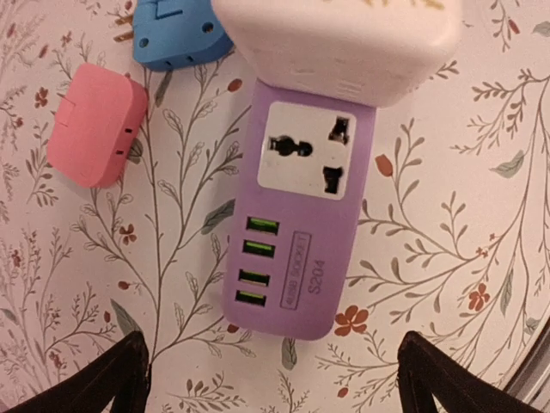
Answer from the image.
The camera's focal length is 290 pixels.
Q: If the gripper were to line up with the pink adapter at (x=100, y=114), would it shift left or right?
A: Pretty sure it's left.
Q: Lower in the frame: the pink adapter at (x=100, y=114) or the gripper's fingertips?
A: The gripper's fingertips are lower in the frame.
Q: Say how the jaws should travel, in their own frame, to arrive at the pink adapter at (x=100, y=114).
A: The TCP reaches the pink adapter at (x=100, y=114) after a tool-frame translation of 9.3 centimetres to the left, 7.3 centimetres up and 7.9 centimetres forward.
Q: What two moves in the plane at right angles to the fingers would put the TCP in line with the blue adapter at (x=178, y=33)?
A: Roughly 4.8 centimetres to the left and 11.0 centimetres up.
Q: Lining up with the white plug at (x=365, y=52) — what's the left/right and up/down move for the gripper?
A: Jog 2.0 centimetres to the right and 9.3 centimetres up.
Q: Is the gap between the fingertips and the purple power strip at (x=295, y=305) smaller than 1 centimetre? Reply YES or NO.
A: NO
